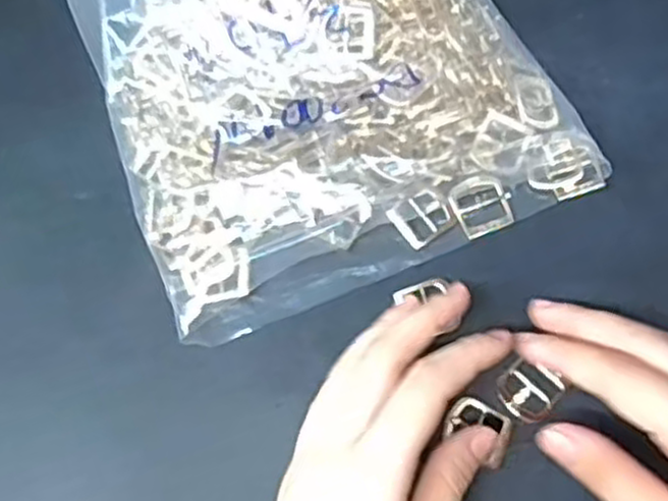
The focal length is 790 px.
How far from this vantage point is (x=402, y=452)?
0.903 ft

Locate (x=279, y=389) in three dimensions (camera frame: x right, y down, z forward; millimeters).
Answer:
(-23, 59, 344)

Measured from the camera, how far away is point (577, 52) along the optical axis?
393 mm

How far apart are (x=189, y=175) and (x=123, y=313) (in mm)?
68

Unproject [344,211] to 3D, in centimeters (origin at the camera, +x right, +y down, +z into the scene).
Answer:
(0.6, -1.9, 36.9)

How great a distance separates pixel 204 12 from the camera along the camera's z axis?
36.8 centimetres

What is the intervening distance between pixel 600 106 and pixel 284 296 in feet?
0.585

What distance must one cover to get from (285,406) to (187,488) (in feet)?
0.167

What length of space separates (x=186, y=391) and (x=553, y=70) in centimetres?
23.1

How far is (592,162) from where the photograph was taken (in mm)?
367

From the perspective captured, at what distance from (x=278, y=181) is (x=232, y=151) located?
2.5 centimetres

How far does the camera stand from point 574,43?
0.395m

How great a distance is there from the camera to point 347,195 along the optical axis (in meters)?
0.370

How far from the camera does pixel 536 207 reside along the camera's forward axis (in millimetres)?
368

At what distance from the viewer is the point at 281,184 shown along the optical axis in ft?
1.208

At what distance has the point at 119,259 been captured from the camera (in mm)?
369

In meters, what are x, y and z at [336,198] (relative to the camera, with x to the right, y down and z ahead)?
(0.002, -0.025, 0.370)

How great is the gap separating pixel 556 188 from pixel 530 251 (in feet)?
0.105
